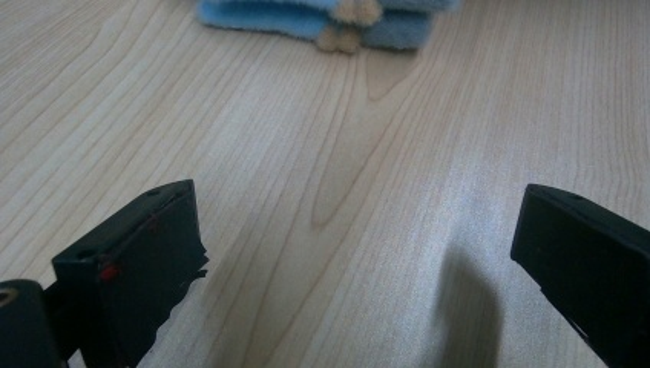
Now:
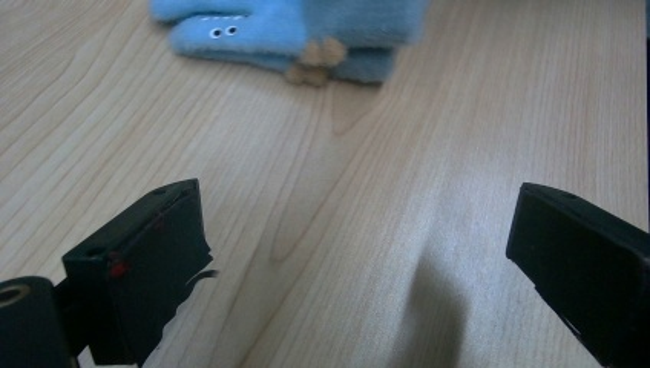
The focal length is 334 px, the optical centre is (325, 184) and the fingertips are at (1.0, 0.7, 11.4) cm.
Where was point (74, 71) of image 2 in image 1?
[101, 42]
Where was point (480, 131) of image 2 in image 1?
[521, 96]
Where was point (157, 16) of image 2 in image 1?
out of view
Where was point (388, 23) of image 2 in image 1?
out of view
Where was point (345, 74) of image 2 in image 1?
[379, 40]
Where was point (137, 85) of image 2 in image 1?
[164, 55]
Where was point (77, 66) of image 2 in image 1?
[103, 39]
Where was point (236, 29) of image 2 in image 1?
out of view
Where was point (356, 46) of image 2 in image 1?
[392, 8]
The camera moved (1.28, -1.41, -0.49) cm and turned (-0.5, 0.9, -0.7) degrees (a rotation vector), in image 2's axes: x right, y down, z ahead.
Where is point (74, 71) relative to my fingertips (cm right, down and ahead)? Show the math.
Same point in image 1: (101, 42)
Lens distortion: small
Without the rotation = (101, 42) rotated by (0.5, -0.9, 0.7) degrees = (94, 34)
Disparity in y = 34 - 71 = -37 px
Pixels from centre = 34 - 184 = -150 px
Depth = (focal length * move down - pixels from centre * move ahead) / disparity = (334 * (-1.41) - (-150) * (-0.49)) / (-37) = (-470.94 - 73.5) / (-37) = -544.44 / (-37) = 14.7 cm
Right of the camera: about -11.2 cm
Down from the camera: about -5.0 cm
From the fingertips = (right, down, depth) - fingertips = (-11.2, -5.0, 14.7) - (1.0, 0.7, 11.4) = (-12.2, -5.7, 3.3) cm
Between the fingers? no
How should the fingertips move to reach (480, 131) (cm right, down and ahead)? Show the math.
Same point in image 1: (521, 96)
Lens distortion: small
Without the rotation = (521, 96) rotated by (0.5, -0.9, 0.7) degrees = (516, 96)
Disparity in x = 516 - 480 = 36 px
Pixels from centre = 516 - 325 = 191 px
Depth = (focal length * move right - pixels from centre * move ahead) / disparity = (334 * 1.28 - 191 * (-0.49)) / 36 = (427.52 - (-93.59)) / 36 = 521.11 / 36 = 14.5 cm
Right of the camera = (x - centre x) * depth / focal length = (480 - 325) * 14.5 / 334 = 6.7 cm
Down from the camera = (y - centre y) * depth / focal length = (131 - 184) * 14.5 / 334 = -2.3 cm
From the fingertips = (right, down, depth) - fingertips = (6.7, -2.3, 14.5) - (1.0, 0.7, 11.4) = (5.7, -3.0, 3.1) cm
Between the fingers? no
